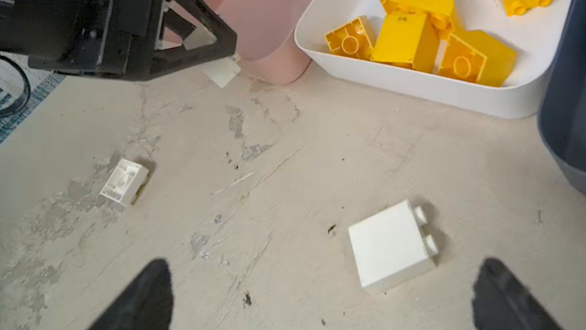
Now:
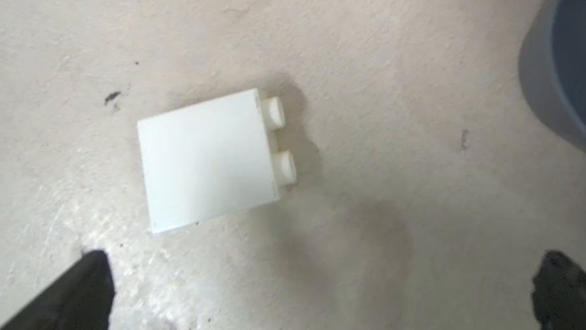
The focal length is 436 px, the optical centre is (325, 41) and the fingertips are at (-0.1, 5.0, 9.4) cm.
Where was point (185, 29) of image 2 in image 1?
[366, 185]
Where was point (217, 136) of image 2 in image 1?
[389, 228]
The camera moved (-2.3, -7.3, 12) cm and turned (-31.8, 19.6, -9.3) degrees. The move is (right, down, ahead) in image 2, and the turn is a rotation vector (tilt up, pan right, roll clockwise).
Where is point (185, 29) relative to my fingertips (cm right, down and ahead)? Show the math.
In image 1: (366, 185)
Lens distortion: small, but non-square pixels can throw off triangulation
Depth by eye ≈ 15.3 cm
Right of the camera = (x - centre x) · depth / focal length = (185 - 325) · 15.3 / 436 = -4.9 cm
Down from the camera = (y - centre y) · depth / focal length = (29 - 41) · 15.3 / 436 = -0.4 cm
Offset = (right, down, depth) - fingertips = (-4.9, -0.4, 15.3) - (-0.1, 5.0, 9.4) = (-4.8, -5.4, 5.9) cm
Between the fingers? no
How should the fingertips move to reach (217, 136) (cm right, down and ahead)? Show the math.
In image 1: (389, 228)
Lens distortion: small, but non-square pixels can throw off triangulation
Depth by eye ≈ 12.9 cm
Right of the camera ≈ -3.2 cm
Down from the camera ≈ 2.6 cm
Offset = (right, down, depth) - fingertips = (-3.2, 2.6, 12.9) - (-0.1, 5.0, 9.4) = (-3.1, -2.4, 3.5) cm
Between the fingers? no
